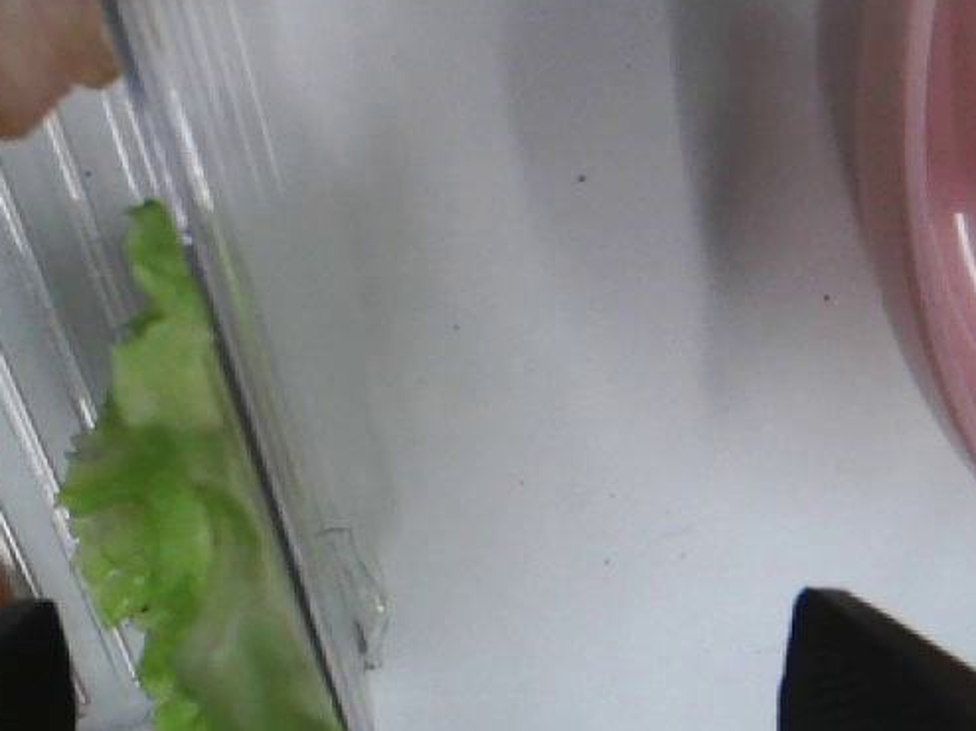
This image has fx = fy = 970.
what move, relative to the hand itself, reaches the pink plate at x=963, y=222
Right by 84 millimetres, then up by 45 millimetres, then forward by 49 millimetres
